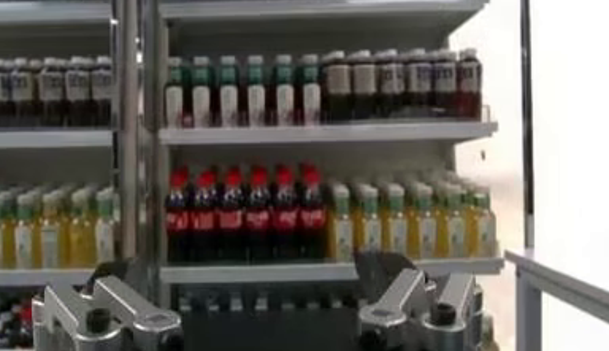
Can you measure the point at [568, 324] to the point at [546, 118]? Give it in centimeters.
Around 75.3cm, point to point.
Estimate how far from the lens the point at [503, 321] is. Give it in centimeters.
Looks like 185.1cm.
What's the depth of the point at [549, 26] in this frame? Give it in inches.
76.6in from the camera.
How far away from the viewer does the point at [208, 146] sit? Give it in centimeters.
That's 160.6cm.
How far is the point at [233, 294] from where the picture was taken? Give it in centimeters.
Approximately 153.8cm.
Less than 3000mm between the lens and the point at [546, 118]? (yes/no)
Yes
